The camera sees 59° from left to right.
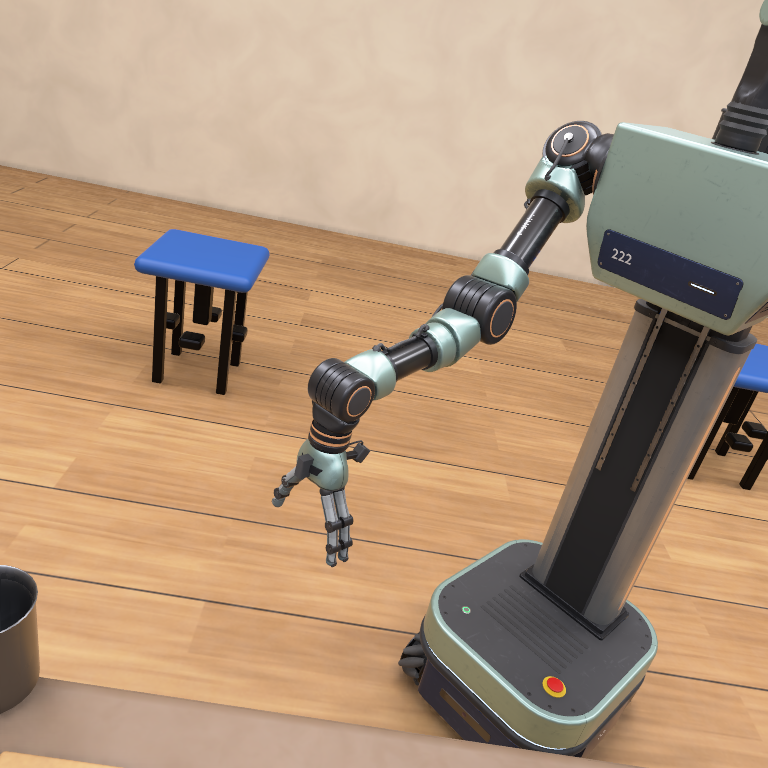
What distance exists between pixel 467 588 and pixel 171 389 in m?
1.450

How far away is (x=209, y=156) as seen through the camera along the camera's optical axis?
4510mm

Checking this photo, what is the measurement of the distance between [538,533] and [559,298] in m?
2.518

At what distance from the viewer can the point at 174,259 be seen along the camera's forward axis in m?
2.307

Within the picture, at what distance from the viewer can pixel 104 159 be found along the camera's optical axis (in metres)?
4.536

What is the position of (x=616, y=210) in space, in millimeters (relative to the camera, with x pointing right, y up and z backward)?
(370, 276, -1082)

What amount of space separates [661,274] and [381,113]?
12.083 ft

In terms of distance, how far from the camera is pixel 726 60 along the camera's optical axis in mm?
4169

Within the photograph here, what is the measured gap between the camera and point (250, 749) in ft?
1.865

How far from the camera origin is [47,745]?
1.769ft

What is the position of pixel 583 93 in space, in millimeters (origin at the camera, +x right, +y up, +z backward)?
(1256, 1829, -4275)

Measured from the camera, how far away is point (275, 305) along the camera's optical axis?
3401mm

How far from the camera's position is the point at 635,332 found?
1302 millimetres

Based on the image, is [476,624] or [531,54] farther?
[531,54]

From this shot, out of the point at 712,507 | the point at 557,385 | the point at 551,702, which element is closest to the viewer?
the point at 551,702

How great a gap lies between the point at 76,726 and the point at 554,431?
2458 mm

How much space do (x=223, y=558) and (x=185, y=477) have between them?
1.210 feet

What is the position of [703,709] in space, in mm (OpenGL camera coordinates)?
(801, -816, -1702)

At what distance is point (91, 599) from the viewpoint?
1.632m

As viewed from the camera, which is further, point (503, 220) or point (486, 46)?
point (503, 220)

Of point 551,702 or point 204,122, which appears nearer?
point 551,702

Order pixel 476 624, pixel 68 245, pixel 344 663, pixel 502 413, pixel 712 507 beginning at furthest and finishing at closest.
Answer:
1. pixel 68 245
2. pixel 502 413
3. pixel 712 507
4. pixel 344 663
5. pixel 476 624

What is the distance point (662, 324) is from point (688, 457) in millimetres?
263
